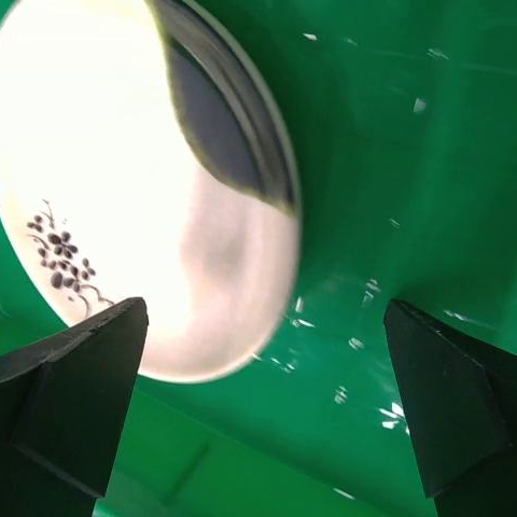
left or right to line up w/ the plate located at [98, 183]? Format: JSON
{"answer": "left"}

